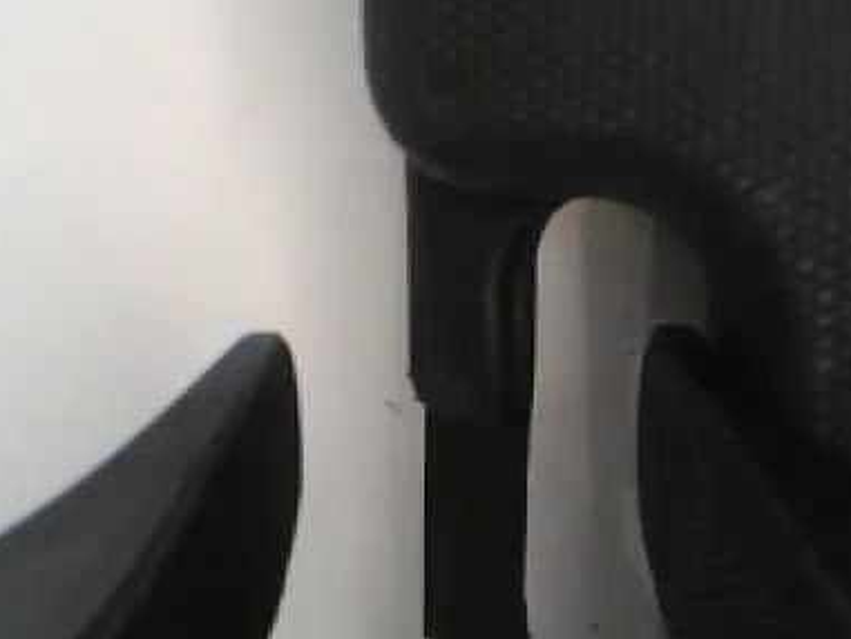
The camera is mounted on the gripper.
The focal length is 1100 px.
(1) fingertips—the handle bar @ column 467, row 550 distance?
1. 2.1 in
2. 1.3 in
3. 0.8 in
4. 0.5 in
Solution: 2. 1.3 in
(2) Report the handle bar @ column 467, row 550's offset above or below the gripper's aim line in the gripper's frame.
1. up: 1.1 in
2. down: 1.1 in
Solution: 2. down: 1.1 in
